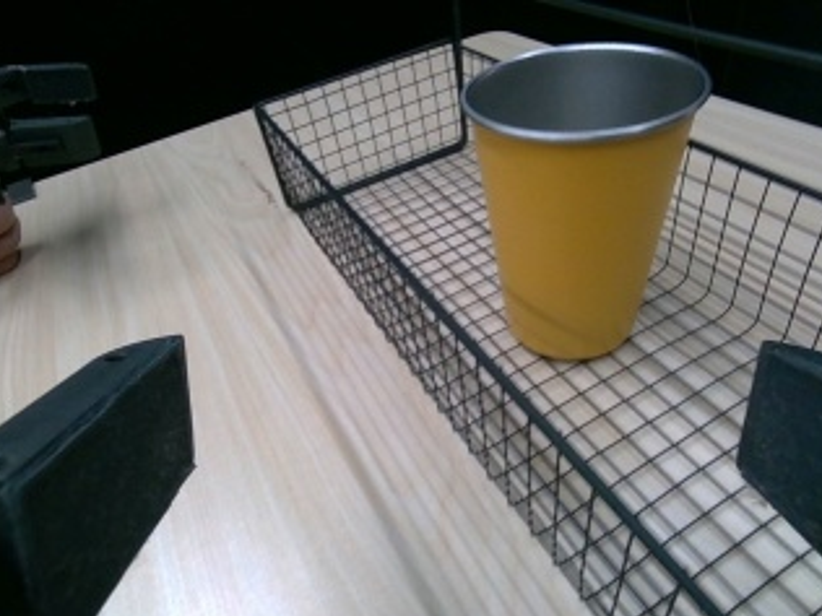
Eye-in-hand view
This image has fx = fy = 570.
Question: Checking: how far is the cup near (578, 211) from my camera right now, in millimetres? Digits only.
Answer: 192

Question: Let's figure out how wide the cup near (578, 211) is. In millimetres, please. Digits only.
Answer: 69

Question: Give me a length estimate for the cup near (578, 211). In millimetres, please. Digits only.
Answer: 122

